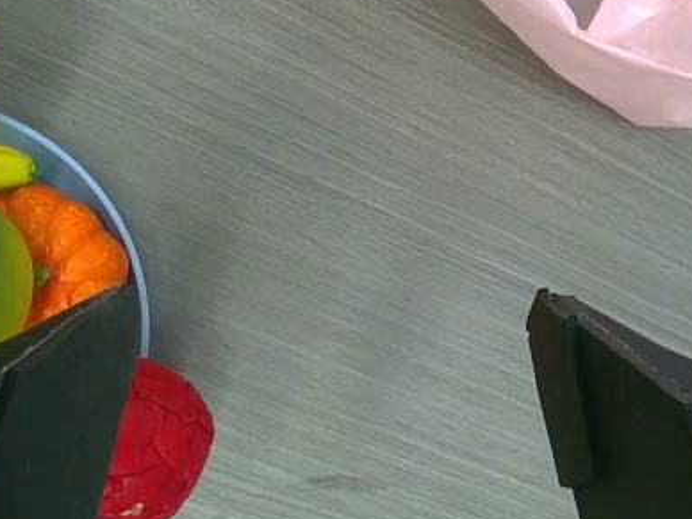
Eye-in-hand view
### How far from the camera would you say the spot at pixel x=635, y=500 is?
Approx. 10.3 cm.

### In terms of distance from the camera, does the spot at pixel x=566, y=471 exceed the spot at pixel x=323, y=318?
No.

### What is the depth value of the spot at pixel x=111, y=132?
Approx. 33.6 cm.

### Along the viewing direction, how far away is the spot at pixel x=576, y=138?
Approx. 40.8 cm.

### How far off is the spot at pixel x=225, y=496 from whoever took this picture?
Approx. 33.4 cm.

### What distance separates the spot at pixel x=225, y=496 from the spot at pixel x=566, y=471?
Approx. 23.3 cm.

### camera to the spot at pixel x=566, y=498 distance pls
Approx. 38.2 cm.

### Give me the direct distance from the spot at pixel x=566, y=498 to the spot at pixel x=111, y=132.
Approx. 30.5 cm.

